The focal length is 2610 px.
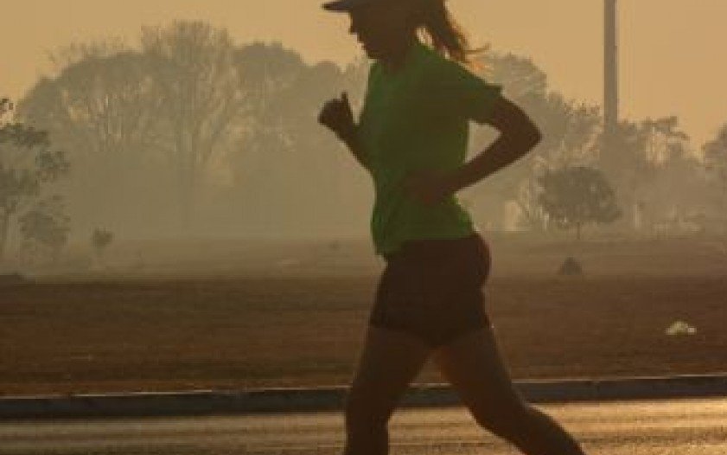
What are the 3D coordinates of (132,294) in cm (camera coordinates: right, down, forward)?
(-390, 114, 4410)

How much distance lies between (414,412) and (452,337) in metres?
10.9

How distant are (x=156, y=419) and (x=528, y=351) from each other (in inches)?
343

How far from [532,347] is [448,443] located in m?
11.6

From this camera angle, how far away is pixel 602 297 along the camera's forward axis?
44329 mm

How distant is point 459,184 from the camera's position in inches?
341

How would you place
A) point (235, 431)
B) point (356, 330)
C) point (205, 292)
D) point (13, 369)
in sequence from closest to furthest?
point (235, 431) < point (13, 369) < point (356, 330) < point (205, 292)

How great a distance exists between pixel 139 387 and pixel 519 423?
13520mm

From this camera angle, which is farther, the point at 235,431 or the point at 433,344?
the point at 235,431

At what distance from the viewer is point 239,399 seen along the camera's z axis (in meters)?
20.2

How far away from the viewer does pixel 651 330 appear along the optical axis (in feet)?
105

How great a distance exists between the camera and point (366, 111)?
9015 millimetres

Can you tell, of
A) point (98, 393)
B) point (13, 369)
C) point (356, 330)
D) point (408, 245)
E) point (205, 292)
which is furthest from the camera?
point (205, 292)

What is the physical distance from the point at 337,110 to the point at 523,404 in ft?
3.87

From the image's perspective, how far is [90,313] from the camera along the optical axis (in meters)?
40.2

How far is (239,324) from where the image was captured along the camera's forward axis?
37.6 m

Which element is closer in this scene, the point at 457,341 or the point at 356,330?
the point at 457,341

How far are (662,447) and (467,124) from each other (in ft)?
24.2

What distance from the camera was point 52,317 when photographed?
128ft

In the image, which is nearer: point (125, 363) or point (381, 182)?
point (381, 182)

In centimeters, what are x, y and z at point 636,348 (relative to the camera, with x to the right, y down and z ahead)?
(284, 125, 2752)

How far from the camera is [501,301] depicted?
4415 cm

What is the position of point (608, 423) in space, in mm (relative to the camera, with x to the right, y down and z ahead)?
(1652, 1324, 17921)
